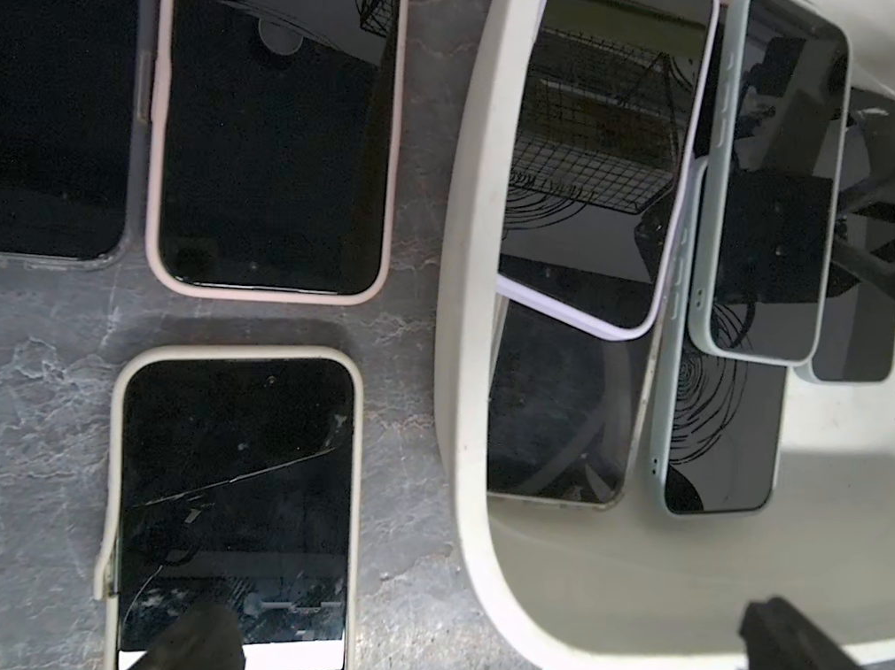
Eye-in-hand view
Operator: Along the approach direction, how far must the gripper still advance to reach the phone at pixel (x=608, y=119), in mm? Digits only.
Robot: 159
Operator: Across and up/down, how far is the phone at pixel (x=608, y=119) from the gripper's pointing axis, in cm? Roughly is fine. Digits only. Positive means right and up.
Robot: (4, 4)
